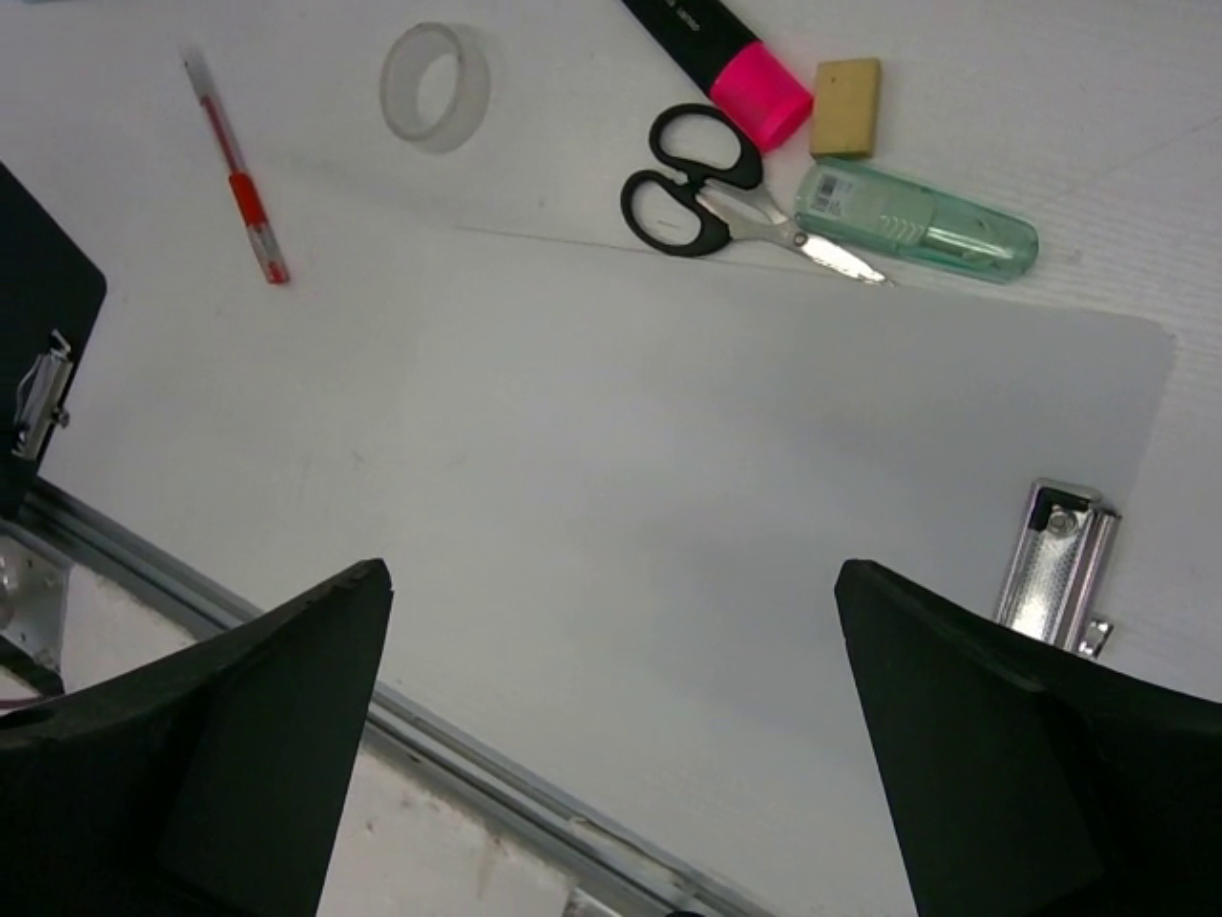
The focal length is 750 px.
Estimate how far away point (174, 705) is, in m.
0.080
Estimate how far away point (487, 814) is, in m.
0.388
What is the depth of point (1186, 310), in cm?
24.3
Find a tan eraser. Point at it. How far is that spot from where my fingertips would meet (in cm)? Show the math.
Where the fingertips would meet: pixel (610, 582), depth ≈ 14.9 cm
Tan eraser: pixel (846, 85), depth ≈ 26.9 cm
Forward = object depth - fingertip depth = 26.9 - 14.9 = 12.0 cm
Right of the fingertips ≈ 8.4 cm
Down from the fingertips ≈ -16.0 cm
Straight-line distance = √(forward² + right² + down²) = √(12.0² + 8.4² + (-16.0)²) = 21.7 cm
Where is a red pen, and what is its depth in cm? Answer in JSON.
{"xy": [252, 211], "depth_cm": 40.6}
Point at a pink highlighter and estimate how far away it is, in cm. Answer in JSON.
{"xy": [718, 52], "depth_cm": 28.3}
